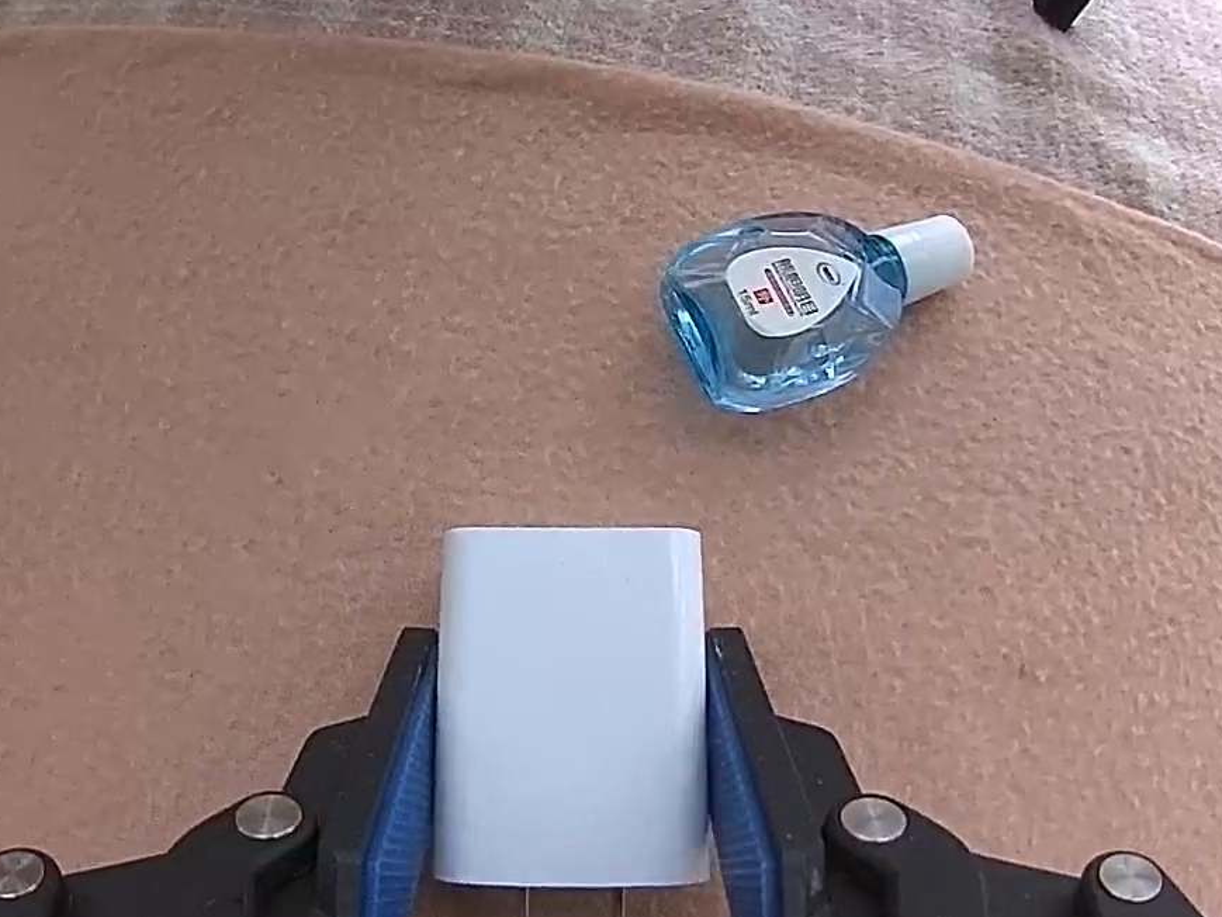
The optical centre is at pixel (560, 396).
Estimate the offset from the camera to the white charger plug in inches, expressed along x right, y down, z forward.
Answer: [0.0, 1.3, 4.1]
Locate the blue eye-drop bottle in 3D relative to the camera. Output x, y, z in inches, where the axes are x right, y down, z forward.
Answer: [1.3, -0.7, 5.0]
